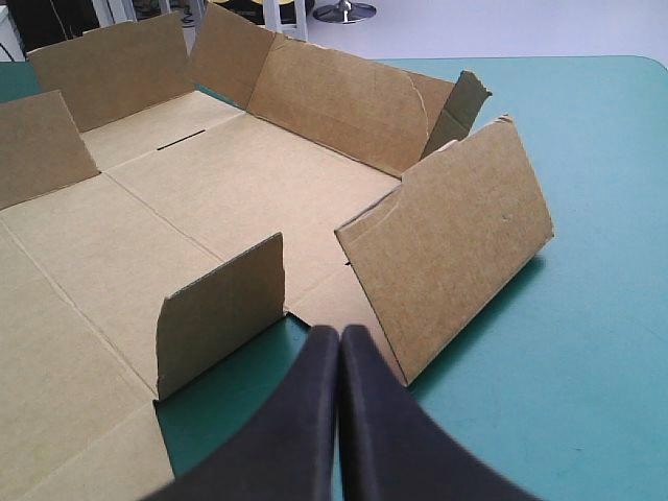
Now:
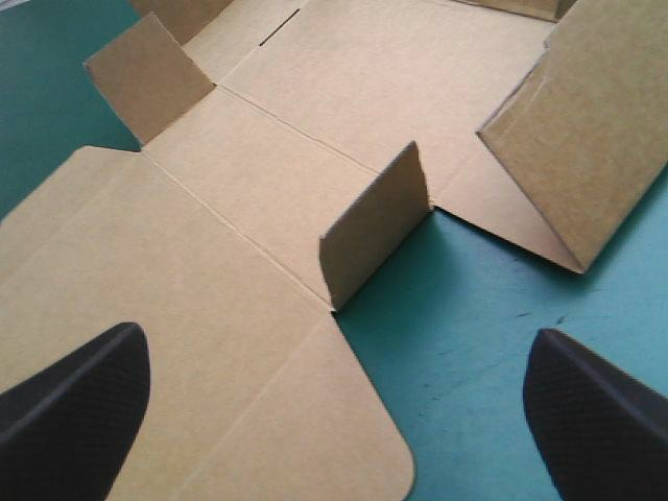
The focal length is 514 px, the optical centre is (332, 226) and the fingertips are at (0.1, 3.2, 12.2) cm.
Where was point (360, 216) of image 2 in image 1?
[212, 290]
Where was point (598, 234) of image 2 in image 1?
[424, 351]
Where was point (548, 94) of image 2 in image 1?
[398, 217]
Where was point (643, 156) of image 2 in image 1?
[468, 292]
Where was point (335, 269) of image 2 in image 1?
[171, 344]
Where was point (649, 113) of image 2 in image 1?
[476, 258]
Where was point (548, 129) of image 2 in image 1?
[394, 246]
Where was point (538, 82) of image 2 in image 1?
[391, 206]
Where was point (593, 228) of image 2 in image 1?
[420, 344]
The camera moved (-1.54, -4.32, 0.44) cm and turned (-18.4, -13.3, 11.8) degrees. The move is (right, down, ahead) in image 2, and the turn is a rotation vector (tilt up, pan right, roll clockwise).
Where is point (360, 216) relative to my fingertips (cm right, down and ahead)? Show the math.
Same point in image 1: (212, 290)
Lens distortion: small
Without the rotation = (212, 290) rotated by (18.4, 13.3, -11.8) degrees = (331, 135)
Shift in y = 135 − 216 = -81 px
Pixels from centre = 135 − 226 = -91 px
Depth = (focal length × move down − pixels from centre × move ahead) / shift = (514 × (-4.32) − (-91) × 0.44) / (-81) = (-2220.48 − (-40.04)) / (-81) = -2180.44 / (-81) = 26.9 cm
Right of the camera = (x − centre x) × depth / focal length = (360 − 332) × 26.9 / 514 = 1.5 cm
Down from the camera = (y − centre y) × depth / focal length = (216 − 226) × 26.9 / 514 = -0.5 cm
Offset = (right, down, depth) − fingertips = (1.5, -0.5, 26.9) − (0.1, 3.2, 12.2) = (1.4, -3.7, 14.7) cm
Between the fingers? no
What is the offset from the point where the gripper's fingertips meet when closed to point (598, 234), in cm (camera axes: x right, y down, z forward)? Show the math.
Same point in image 1: (424, 351)
Lens distortion: small
Without the rotation = (424, 351) rotated by (18.4, 13.3, -11.8) degrees = (560, 151)
Shift in y = 151 − 234 = -83 px
Pixels from centre = 151 − 226 = -75 px
Depth = (focal length × move down − pixels from centre × move ahead) / shift = (514 × (-4.32) − (-75) × 0.44) / (-83) = (-2220.48 − (-33)) / (-83) = -2187.48 / (-83) = 26.4 cm
Right of the camera ≈ 13.5 cm
Down from the camera ≈ 0.4 cm
Offset = (right, down, depth) − fingertips = (13.5, 0.4, 26.4) − (0.1, 3.2, 12.2) = (13.4, -2.8, 14.2) cm
Between the fingers? no
